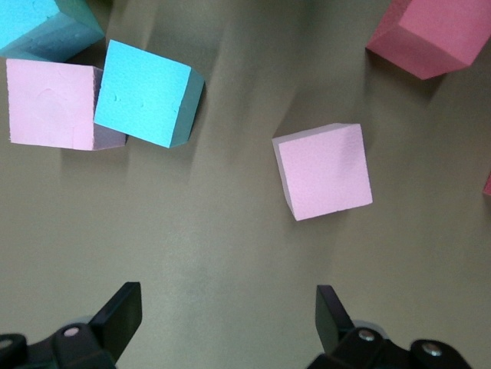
With respect to the gripper's fingertips, which is closer: the sky blue block located at 150,92 or the pale pink cube located at 51,95?
Options: the sky blue block | the pale pink cube
the sky blue block
Moving left or right — which one takes the gripper toward the pink block located at 321,161?
Options: left | right
right
